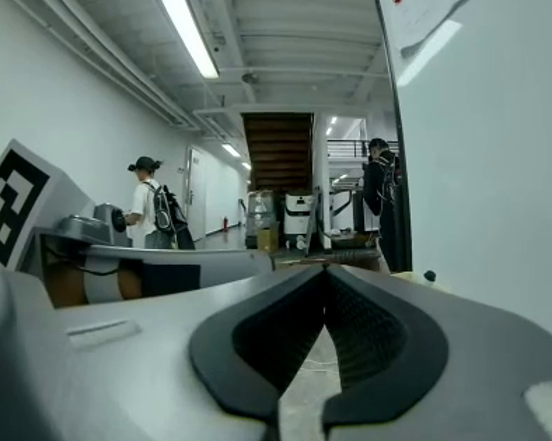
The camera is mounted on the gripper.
What's the length of the vector from the point at (425, 24) to the point at (369, 49)?
(1) 2.26 meters (2) 10.01 meters (3) 4.75 meters
1
The point at (369, 49) or the point at (254, 147): which one is nearer the camera?
(1) the point at (369, 49) (2) the point at (254, 147)
1
Camera-to-point at (282, 46) range?
(1) 1.24 meters (2) 2.58 meters (3) 1.79 meters
3
If you measured straight from the point at (282, 46) to the point at (170, 62) with a ruler, what would you get?
(1) 1.33 meters (2) 2.37 meters
1
quick check: the point at (421, 37) or the point at (271, 77) closer to cam?
(1) the point at (421, 37) (2) the point at (271, 77)
1
From the camera, how far is the point at (425, 24)?
(1) 0.18 meters (2) 0.36 meters
1
